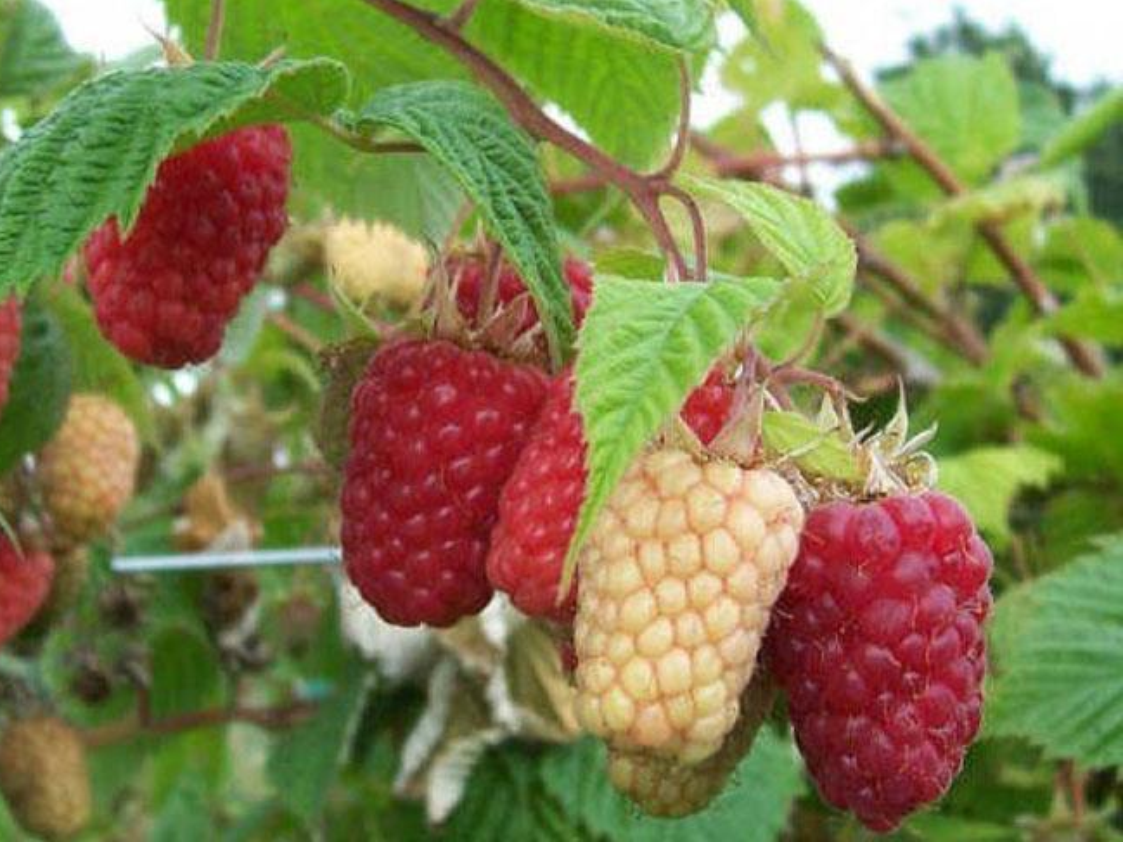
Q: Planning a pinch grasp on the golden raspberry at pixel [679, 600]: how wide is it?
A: 1.7 centimeters
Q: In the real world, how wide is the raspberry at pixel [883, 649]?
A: 2.0 centimeters
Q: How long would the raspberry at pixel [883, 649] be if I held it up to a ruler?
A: 3.1 centimeters
